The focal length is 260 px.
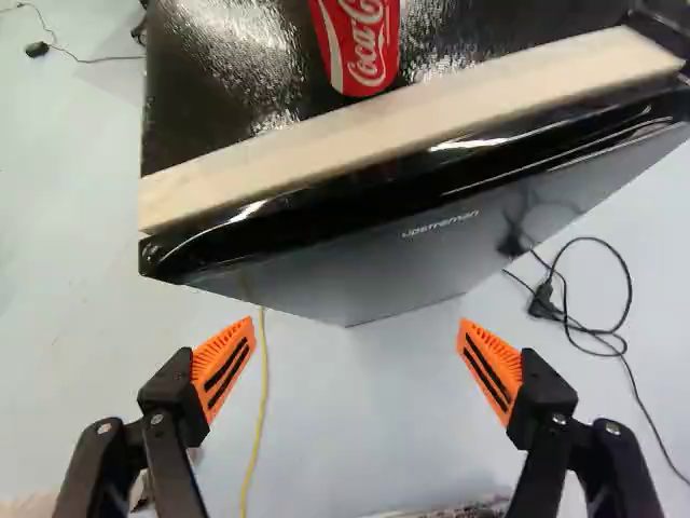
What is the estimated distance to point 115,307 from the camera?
108.6cm

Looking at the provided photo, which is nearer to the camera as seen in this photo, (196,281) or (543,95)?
(543,95)

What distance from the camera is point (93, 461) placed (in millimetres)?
87

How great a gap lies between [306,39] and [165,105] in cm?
14.2

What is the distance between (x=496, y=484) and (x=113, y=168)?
6.981ft

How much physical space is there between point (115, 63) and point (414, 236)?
243.2cm

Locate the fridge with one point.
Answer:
[377, 254]

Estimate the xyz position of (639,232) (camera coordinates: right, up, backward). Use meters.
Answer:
(1.031, 0.141, -0.901)

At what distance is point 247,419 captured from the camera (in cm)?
90.0

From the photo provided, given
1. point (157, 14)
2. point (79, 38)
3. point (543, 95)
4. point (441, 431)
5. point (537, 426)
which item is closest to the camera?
point (537, 426)

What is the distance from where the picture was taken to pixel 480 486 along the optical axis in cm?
77.4

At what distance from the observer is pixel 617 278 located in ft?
2.87

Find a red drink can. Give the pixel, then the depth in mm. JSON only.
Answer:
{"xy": [363, 41], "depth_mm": 163}

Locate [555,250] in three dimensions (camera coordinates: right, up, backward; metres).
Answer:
(0.732, 0.074, -0.930)

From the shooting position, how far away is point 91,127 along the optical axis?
1.42 meters

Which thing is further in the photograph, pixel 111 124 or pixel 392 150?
pixel 111 124

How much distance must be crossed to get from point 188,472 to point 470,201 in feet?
0.74

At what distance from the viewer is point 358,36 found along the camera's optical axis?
0.524 ft

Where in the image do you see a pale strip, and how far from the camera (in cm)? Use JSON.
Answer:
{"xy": [411, 124], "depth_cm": 18.7}

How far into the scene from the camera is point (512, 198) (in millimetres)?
219
